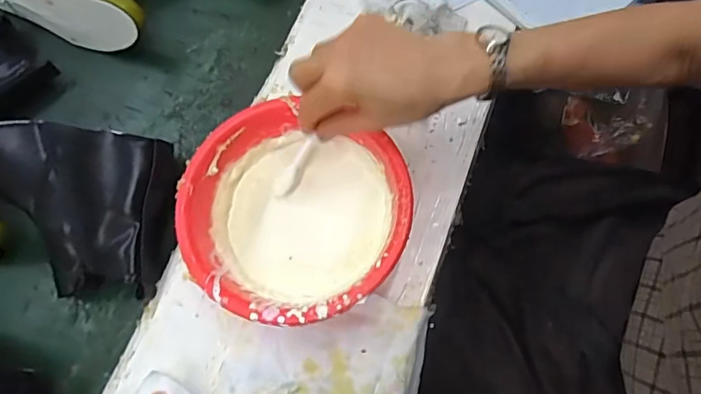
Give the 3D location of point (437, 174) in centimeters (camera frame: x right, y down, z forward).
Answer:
(9.0, -2.4, 47.8)

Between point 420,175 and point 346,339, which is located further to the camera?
point 420,175

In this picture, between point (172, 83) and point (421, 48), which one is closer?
point (421, 48)

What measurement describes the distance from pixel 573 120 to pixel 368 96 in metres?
0.394

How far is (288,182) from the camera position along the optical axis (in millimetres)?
460

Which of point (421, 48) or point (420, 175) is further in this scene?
point (420, 175)

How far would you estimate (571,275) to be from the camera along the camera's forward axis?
0.412 meters

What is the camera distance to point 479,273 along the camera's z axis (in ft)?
1.627

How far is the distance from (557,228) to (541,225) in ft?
0.066

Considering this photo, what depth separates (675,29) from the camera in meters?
0.340

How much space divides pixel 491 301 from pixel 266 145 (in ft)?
0.897

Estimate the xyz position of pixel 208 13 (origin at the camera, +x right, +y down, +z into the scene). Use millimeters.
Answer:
(-176, -231, 601)

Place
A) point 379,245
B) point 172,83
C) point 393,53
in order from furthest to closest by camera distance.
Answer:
point 172,83, point 379,245, point 393,53

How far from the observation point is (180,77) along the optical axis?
0.579m

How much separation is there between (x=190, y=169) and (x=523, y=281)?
322mm

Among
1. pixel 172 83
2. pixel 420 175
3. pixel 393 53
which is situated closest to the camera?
pixel 393 53

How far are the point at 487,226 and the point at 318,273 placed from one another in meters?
0.200

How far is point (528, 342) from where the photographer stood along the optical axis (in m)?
0.437

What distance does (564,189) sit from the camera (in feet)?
1.608

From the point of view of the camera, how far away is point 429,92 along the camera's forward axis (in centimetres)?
33.8

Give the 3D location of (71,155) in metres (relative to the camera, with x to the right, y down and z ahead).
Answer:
(-0.271, -0.042, 0.491)

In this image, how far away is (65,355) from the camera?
1.657 feet

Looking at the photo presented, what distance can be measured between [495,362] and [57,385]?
0.424m
